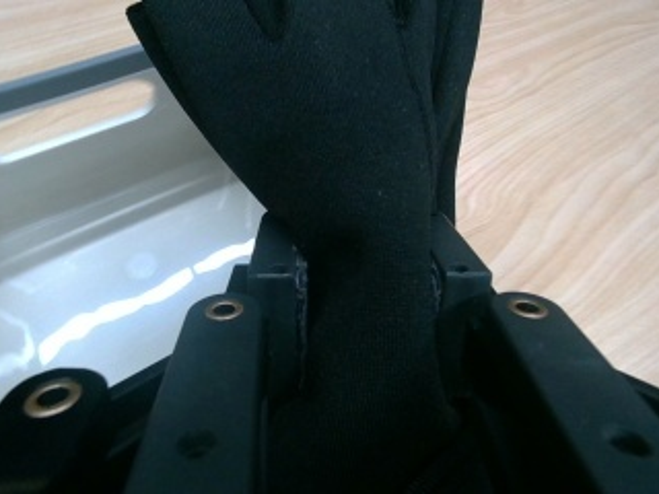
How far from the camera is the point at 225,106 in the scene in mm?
85

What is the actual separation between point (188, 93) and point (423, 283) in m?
0.06

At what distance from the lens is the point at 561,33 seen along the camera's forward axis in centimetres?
40.6

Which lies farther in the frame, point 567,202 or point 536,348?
point 567,202

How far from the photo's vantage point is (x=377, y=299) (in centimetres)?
8.6

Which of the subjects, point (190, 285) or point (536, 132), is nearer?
point (190, 285)

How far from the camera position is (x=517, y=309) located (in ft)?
0.25

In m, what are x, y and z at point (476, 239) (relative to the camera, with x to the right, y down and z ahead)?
(0.095, -0.005, 0.290)

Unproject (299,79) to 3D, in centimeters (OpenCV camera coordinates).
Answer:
(-0.6, -3.1, 8.2)

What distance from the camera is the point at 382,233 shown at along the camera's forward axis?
86mm

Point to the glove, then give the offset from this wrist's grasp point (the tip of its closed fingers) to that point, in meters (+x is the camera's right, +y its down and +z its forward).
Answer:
[349, 155], offset (-0.003, -0.019, -0.027)

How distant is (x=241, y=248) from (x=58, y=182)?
3.91 inches

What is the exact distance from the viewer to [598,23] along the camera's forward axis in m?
0.42

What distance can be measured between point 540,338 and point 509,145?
0.977ft

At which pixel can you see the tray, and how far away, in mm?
[36,256], 230 mm

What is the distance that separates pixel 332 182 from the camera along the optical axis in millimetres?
86

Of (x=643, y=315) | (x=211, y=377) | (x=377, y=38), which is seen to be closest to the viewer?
(x=211, y=377)

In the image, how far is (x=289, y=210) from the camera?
9.0cm

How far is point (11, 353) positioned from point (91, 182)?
0.306 feet
